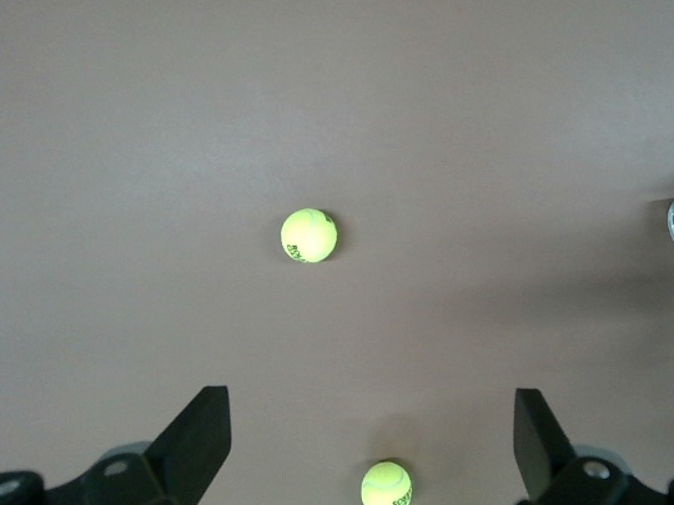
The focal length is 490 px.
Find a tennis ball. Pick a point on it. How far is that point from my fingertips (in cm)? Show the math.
Where the fingertips would meet: at (371, 416), depth ≈ 16.4 cm
Tennis ball: at (386, 483), depth ≈ 62.7 cm
Ahead = object depth - fingertip depth = 62.7 - 16.4 = 46.3 cm
Right of the fingertips ≈ -1.0 cm
Down from the fingertips ≈ 26.3 cm
Total distance = sqrt(ahead^2 + right^2 + down^2) = sqrt(46.3^2 + (-1.0)^2 + 26.3^2) = 53.3 cm
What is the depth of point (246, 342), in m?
0.656
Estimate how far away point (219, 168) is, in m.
0.632
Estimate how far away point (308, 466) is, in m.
0.676
